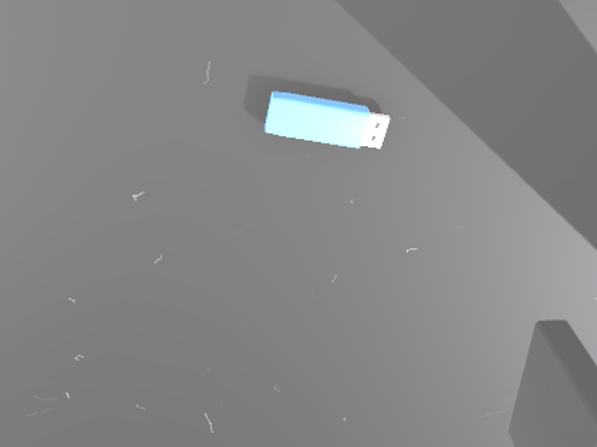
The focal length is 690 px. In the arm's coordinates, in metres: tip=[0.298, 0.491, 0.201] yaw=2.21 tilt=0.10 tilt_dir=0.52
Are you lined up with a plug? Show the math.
Plug: pixel (324, 121)
Going straight down, the gripper lands at: (254, 25)
Gap right in the picture ≈ 0.029 m
Gap up in the picture ≈ -0.036 m
Picture right, in the arm's axes = (cos(yaw), sin(yaw)) = (cos(2.21), sin(2.21)) = (-0.597, 0.803)
Picture up, in the arm's axes = (-sin(yaw), cos(yaw)) = (-0.803, -0.597)
Move = gap right × picture right + gap up × picture up = 0.029 × (-0.597, 0.803) + (-0.036) × (-0.803, -0.597) = (0.012, 0.045) m
New position = tip + move = (0.298, 0.491) + (0.012, 0.045) = (0.310, 0.536) m
Distance to move = √(0.012² + 0.045²) = 0.047 m
Lined up (within 0.02 m)? 0.047 ≥ 0.02, so no
